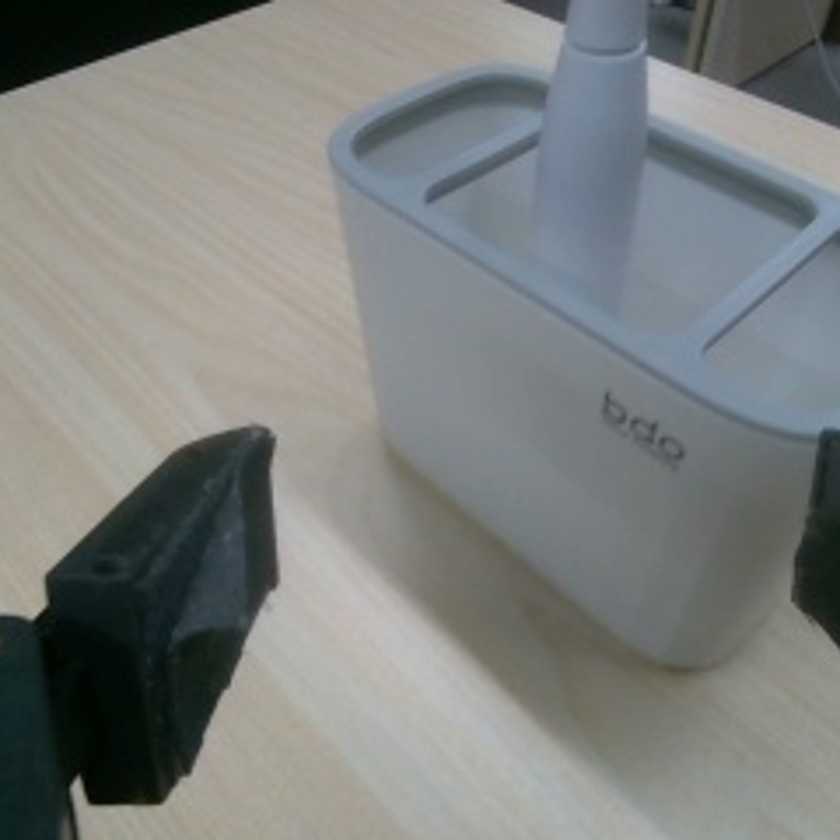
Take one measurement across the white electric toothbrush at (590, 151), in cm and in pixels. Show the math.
Physical size ~ 2.2 cm
Endpoints: (539, 145), (643, 159)
Size in the image = sqrt((643 - 539)**2 + (159 - 145)**2) = 105 px
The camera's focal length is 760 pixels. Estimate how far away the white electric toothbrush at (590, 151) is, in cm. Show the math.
Depth = focal length * physical size / size in the image = 760 * 2.2 / 105 = 15.9 cm
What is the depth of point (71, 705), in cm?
6.4
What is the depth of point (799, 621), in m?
0.23
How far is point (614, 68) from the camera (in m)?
0.14
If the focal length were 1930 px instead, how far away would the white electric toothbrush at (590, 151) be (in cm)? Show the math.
Depth = focal length * physical size / size in the image = 1930 * 2.2 / 105 = 40.4 cm
